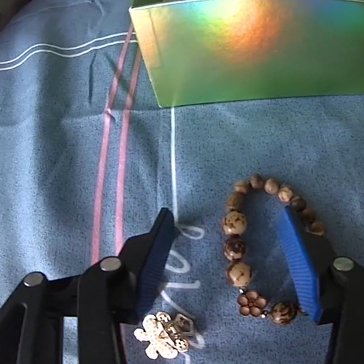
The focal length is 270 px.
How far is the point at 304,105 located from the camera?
0.151m

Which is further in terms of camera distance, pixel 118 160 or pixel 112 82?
pixel 112 82

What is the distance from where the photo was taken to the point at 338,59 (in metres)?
0.121

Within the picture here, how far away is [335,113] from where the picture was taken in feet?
0.470

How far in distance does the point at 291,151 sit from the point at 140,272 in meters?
0.103

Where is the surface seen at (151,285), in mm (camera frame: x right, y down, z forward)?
(-11, 35, 86)

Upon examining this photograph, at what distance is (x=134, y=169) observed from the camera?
0.499 feet

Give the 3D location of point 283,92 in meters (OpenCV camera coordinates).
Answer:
(0.062, -0.054, 0.150)

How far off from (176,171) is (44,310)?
0.327ft

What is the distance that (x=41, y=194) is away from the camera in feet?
0.510

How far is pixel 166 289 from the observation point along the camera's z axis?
120 mm

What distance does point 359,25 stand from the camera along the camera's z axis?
0.097 m

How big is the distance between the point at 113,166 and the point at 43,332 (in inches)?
4.31

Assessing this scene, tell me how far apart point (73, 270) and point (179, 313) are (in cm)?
6.0

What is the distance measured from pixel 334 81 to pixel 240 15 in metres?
0.077

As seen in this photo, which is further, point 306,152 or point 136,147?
point 136,147

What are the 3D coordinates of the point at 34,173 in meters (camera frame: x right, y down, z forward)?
(-0.101, -0.002, 0.163)

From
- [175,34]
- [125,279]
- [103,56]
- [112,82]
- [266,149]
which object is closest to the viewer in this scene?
[125,279]

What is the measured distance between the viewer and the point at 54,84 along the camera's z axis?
0.663ft

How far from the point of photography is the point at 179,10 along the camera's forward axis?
0.342ft

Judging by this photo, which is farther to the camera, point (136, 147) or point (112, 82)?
point (112, 82)

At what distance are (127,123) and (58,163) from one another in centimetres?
5.3

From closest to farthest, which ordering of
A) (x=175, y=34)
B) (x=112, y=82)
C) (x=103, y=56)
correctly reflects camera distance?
(x=175, y=34) < (x=112, y=82) < (x=103, y=56)
